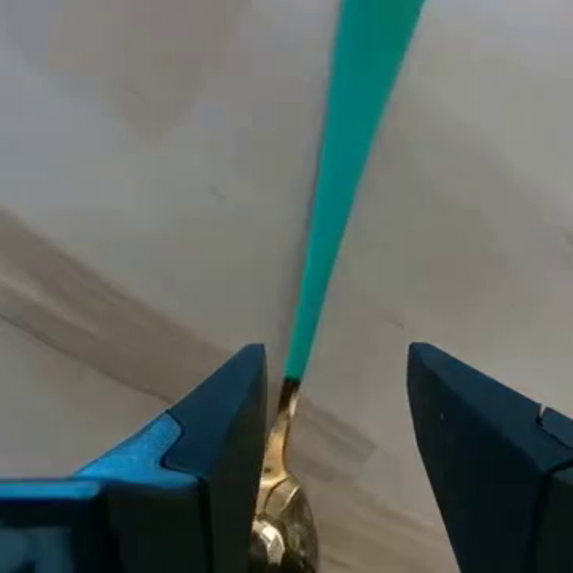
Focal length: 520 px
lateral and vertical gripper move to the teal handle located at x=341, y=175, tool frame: 0.1 cm left and 3.7 cm up.
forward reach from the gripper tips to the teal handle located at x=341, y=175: 2.5 cm.
